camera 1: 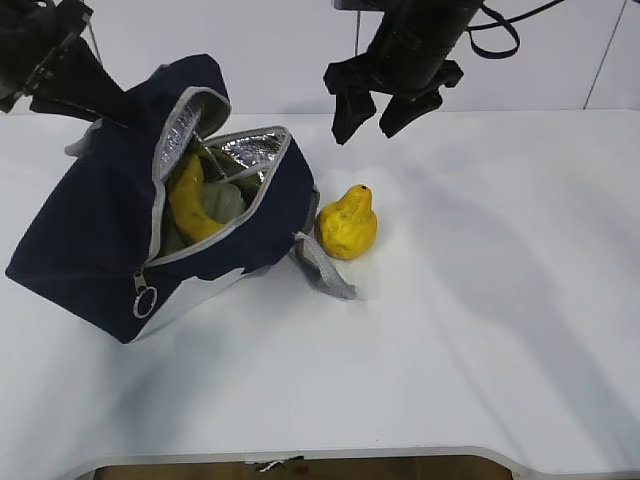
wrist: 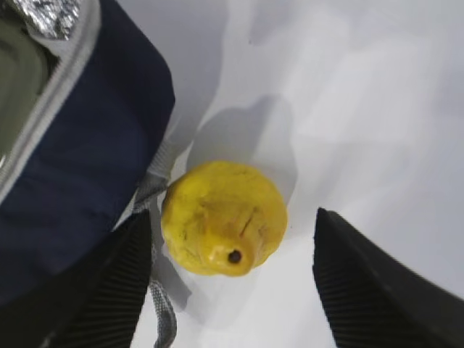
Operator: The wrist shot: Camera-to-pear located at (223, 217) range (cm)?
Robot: 19.5 centimeters
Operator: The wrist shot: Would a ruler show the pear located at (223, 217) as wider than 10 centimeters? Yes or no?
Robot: No
